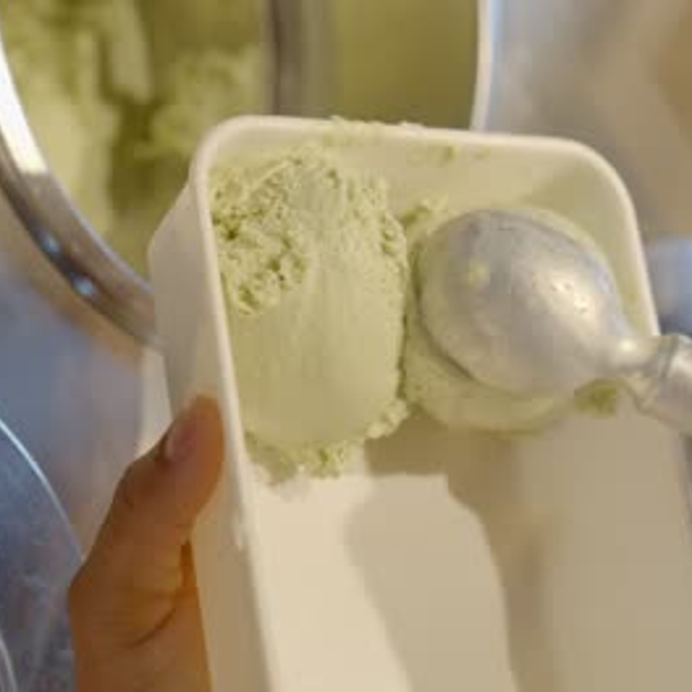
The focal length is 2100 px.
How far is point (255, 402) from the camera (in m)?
0.47
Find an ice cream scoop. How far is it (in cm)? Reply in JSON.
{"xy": [557, 321], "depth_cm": 47.2}
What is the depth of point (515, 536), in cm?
53.3
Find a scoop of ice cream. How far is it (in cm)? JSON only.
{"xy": [313, 302], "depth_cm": 46.7}
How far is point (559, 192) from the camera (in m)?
0.51
